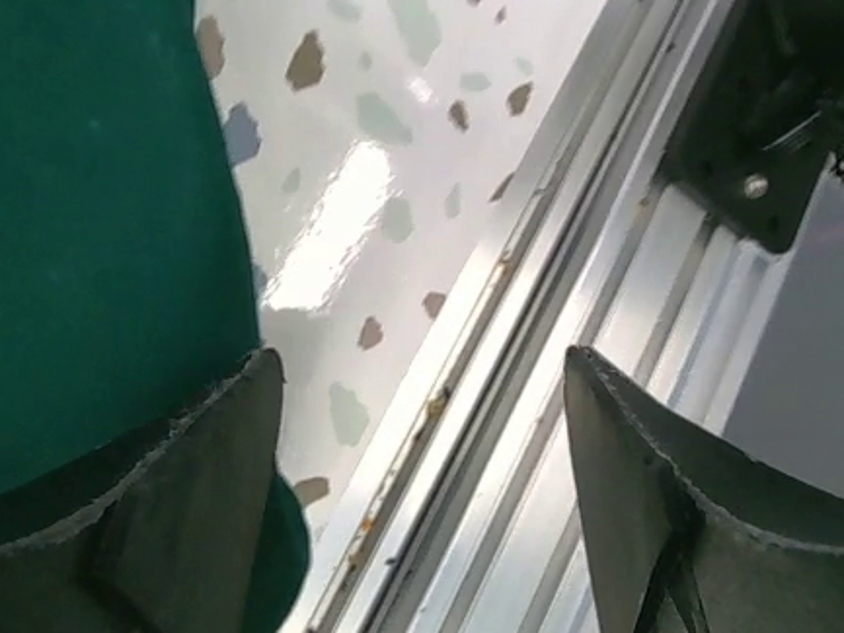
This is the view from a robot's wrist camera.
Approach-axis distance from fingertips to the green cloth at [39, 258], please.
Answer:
1.6 cm
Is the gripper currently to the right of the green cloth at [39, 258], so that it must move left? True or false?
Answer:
true
